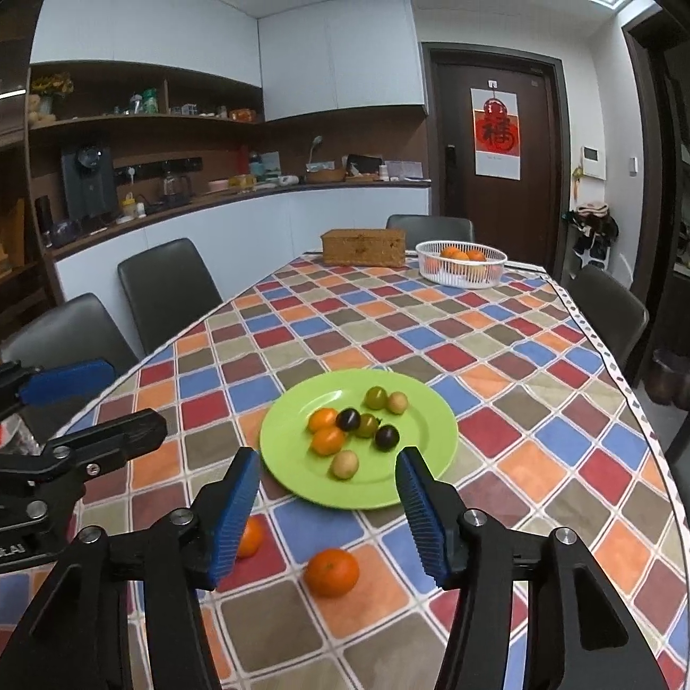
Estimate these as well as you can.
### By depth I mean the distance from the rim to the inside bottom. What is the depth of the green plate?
16 mm

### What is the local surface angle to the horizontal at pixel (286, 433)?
19 deg

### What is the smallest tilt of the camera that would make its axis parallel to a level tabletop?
29 deg

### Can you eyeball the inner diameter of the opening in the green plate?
193 mm

